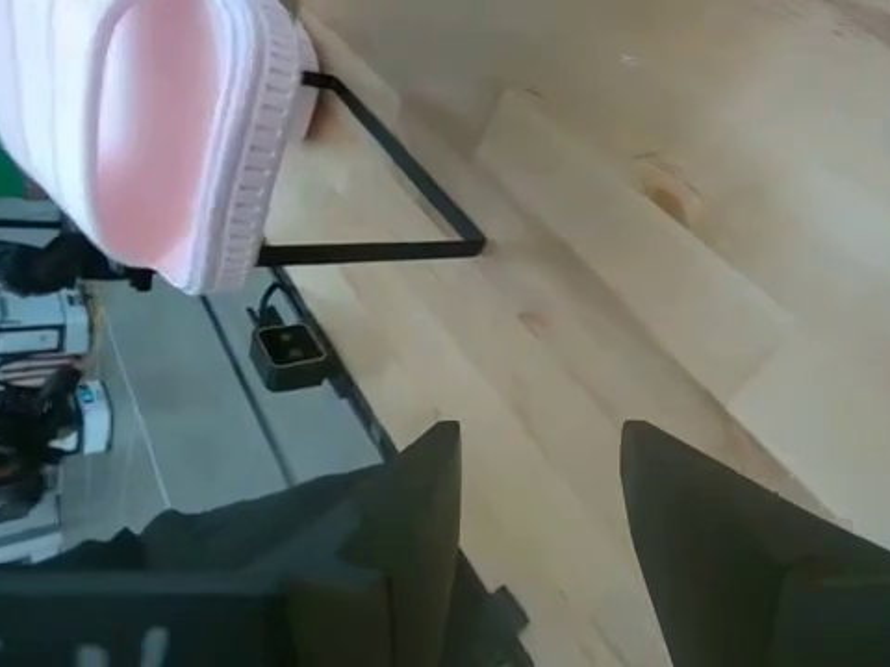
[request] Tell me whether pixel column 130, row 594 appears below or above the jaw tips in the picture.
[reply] Pixel column 130, row 594 appears below the jaw tips in the picture.
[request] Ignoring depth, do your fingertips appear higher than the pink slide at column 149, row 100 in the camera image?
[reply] No.
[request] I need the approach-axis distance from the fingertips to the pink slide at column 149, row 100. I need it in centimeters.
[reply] Estimated 7.3cm.
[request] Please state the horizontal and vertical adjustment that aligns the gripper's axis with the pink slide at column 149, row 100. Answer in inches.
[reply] Move the gripper 4.0in to the left and 2.3in up.
